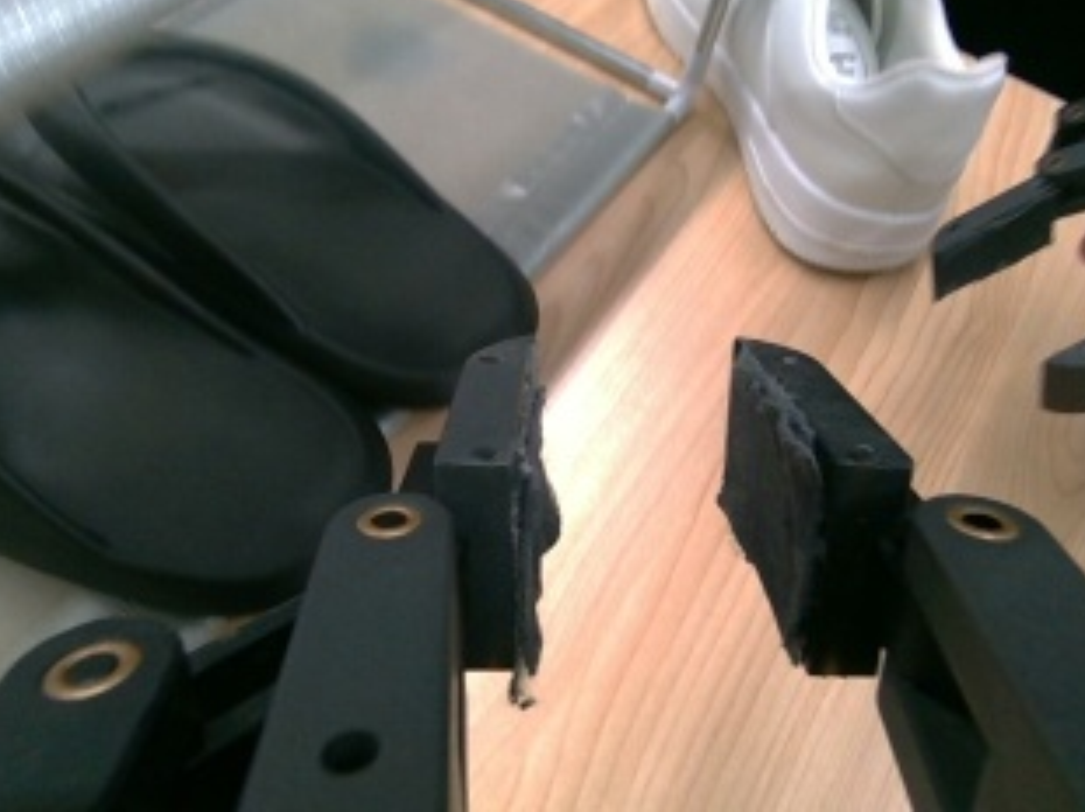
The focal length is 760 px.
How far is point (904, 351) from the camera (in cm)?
34.8
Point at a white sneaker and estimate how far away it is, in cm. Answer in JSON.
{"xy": [855, 96], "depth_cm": 30.4}
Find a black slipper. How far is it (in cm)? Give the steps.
Pixel: (50, 411)
Endpoints: (13, 554), (146, 272)
Span in pixels = sqrt((146 - 13)**2 + (554 - 272)**2) = 312 px
Actual span ~ 10.2 cm
Depth = focal length * actual span / span in pixels = 760 * 10.2 / 312 = 24.8 cm
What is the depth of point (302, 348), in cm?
26.9
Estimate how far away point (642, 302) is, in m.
0.343
